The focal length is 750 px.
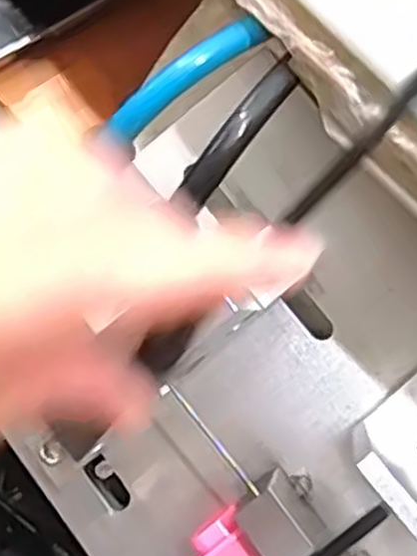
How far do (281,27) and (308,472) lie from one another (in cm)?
14.5

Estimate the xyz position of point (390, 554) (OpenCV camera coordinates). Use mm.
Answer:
(59, 89, 249)

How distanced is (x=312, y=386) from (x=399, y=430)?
0.031 metres

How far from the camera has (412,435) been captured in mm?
241

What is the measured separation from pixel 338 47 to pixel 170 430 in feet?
0.457

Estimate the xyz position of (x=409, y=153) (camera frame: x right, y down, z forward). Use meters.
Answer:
(0.049, -0.030, 0.177)

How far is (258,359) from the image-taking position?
0.841ft

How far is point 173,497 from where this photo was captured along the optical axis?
262 millimetres

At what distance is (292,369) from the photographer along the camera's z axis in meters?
0.254

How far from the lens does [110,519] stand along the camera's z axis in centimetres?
26.4

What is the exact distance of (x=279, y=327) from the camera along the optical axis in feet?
0.838

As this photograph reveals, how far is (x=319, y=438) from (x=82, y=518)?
0.085 meters

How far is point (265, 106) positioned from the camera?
19.0 cm

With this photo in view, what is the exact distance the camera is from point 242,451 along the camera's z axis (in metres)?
0.256

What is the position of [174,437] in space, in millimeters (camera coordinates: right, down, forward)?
(-11, 53, 259)

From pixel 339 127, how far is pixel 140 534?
6.14 inches

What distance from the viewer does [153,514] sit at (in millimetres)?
263
